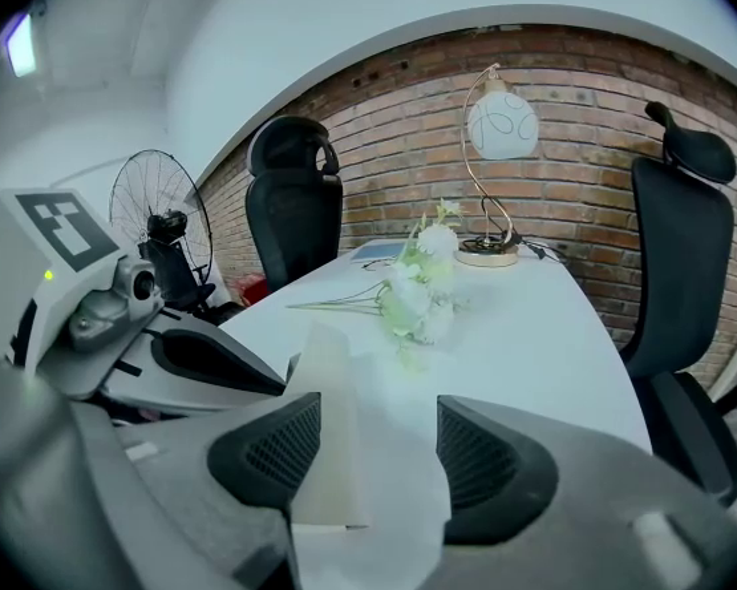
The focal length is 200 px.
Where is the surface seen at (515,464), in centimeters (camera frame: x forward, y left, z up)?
(3.6, -3.9, -4.5)

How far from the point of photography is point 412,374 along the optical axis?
0.621 ft

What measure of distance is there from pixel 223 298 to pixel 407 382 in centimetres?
273.9

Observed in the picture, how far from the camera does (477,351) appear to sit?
7.70 inches

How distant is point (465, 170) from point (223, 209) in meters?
1.919

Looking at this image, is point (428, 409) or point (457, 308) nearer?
point (428, 409)

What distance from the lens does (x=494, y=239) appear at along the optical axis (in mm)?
412

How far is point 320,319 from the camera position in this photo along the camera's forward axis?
31.3 centimetres

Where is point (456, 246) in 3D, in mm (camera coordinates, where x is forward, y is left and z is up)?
(216, -100, 56)

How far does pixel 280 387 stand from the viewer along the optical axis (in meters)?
0.121

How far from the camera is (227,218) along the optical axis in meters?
1.551

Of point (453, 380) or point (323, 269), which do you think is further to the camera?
point (323, 269)

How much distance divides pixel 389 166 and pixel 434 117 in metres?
0.230

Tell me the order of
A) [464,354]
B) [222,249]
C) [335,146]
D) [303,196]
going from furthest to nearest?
1. [222,249]
2. [335,146]
3. [303,196]
4. [464,354]

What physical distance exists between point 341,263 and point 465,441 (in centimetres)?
52.7

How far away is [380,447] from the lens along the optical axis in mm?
131

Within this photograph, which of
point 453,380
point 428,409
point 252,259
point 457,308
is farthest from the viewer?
point 252,259

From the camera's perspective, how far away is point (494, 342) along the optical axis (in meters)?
0.201

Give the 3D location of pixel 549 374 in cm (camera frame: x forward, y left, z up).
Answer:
(14.4, -17.2, -7.5)

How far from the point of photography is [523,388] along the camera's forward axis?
0.463 feet

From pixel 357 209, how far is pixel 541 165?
67.9cm

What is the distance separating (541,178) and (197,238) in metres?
2.928
